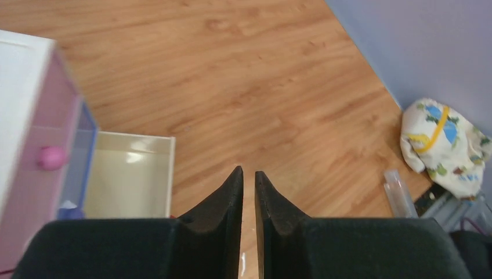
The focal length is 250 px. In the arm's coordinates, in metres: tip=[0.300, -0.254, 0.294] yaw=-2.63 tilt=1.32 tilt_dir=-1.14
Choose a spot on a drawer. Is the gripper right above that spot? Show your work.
Drawer: pixel (33, 197)
Where the gripper would land: (195, 224)
Error right in the image ≈ -0.134 m
Error up in the image ≈ -0.011 m (as if seen from straight overhead; perspective puts the point's pixel above the landing spot)
Image right, in the arm's axes = (cos(yaw), sin(yaw)) = (cos(-2.63), sin(-2.63)) = (-0.872, -0.490)
Image up, in the arm's axes = (-sin(yaw), cos(yaw)) = (0.490, -0.872)
Move = error right × image right + error up × image up = -0.134 × (-0.872, -0.490) + (-0.011) × (0.490, -0.872) = (0.111, 0.075) m
Target = tip + move = (0.300, -0.254) + (0.111, 0.075) = (0.411, -0.179) m
Length of the move = √(0.111² + 0.075²) = 0.134 m
Lined up (within 0.02 m)? 0.134 ≥ 0.02, so no
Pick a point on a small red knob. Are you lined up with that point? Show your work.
Small red knob: pixel (53, 158)
Where the gripper would land: (195, 224)
Error right in the image ≈ -0.130 m
Error up in the image ≈ 0.018 m
Image right, in the arm's axes = (cos(yaw), sin(yaw)) = (cos(-2.63), sin(-2.63)) = (-0.872, -0.490)
Image up, in the arm's axes = (-sin(yaw), cos(yaw)) = (0.490, -0.872)
Move = error right × image right + error up × image up = -0.130 × (-0.872, -0.490) + 0.018 × (0.490, -0.872) = (0.122, 0.048) m
Target = tip + move = (0.300, -0.254) + (0.122, 0.048) = (0.422, -0.206) m
Length of the move = √(0.122² + 0.048²) = 0.131 m
Lined up (within 0.02 m)? 0.131 ≥ 0.02, so no
